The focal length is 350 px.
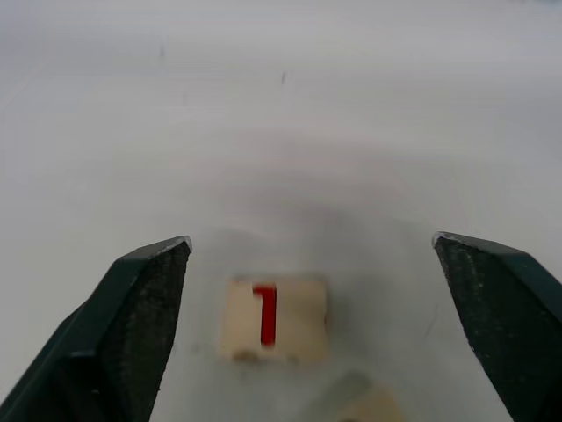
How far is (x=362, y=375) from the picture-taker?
0.349 ft

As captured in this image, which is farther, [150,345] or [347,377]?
[347,377]

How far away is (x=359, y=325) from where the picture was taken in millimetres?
115

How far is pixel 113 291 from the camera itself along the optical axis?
0.211 ft

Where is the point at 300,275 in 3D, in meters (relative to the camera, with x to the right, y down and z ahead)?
(0.007, 0.024, 0.127)

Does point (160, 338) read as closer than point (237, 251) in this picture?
Yes

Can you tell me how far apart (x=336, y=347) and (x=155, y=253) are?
67 mm

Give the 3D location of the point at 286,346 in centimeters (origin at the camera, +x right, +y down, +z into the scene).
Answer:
(0.2, 4.4, 11.2)

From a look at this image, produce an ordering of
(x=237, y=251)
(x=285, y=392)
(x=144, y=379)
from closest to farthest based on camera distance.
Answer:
(x=144, y=379), (x=285, y=392), (x=237, y=251)

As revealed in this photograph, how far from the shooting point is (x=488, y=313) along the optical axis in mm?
77

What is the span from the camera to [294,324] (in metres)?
0.116

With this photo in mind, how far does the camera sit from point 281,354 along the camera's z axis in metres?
0.111

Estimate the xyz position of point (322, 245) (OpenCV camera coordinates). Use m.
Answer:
(0.016, 0.014, 0.133)

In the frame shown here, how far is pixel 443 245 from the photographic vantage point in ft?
0.313

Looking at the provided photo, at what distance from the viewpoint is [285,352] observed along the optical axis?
111mm

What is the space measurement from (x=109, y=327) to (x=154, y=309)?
0.016 meters

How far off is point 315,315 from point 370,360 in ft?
0.072

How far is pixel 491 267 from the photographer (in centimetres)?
7.5

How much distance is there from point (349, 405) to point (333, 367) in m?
0.011

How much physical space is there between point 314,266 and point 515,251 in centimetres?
6.6

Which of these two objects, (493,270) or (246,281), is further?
(246,281)

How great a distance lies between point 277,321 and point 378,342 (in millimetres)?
34

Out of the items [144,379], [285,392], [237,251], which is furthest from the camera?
[237,251]
